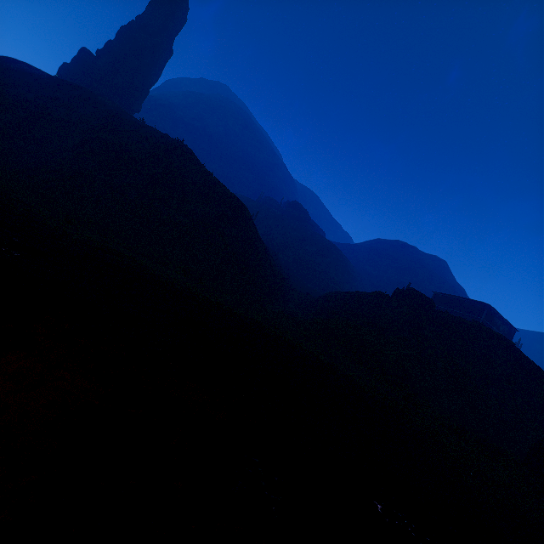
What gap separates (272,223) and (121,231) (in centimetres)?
4486

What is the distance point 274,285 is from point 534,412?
23.5 meters

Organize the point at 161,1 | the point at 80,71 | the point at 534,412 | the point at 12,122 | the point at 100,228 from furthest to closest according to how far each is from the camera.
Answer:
the point at 161,1, the point at 80,71, the point at 12,122, the point at 534,412, the point at 100,228

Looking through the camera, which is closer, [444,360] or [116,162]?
[444,360]

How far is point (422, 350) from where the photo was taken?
22.0m

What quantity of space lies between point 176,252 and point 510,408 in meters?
27.8

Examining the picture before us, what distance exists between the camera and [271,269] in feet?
107

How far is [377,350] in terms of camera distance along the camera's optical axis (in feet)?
63.0

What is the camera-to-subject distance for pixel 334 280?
6019 cm

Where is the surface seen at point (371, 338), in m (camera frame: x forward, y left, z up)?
(20.67, -7.59, -5.07)

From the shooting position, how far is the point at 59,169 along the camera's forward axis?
21.7 m

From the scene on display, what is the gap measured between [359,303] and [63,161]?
30.9 metres

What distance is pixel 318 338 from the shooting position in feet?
63.6

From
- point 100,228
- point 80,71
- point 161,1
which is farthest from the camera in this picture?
point 161,1

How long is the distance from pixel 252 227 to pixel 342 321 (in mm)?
15297

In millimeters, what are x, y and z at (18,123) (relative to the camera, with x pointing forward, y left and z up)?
(25031, 23349, 13650)

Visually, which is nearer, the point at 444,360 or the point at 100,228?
the point at 100,228

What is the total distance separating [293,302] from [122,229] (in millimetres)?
21690

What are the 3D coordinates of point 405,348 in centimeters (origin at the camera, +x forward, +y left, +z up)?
(2202, -1077, -623)

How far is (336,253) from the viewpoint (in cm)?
6512

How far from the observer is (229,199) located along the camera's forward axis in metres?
30.0

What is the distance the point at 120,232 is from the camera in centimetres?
2033

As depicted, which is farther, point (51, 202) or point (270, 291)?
point (270, 291)
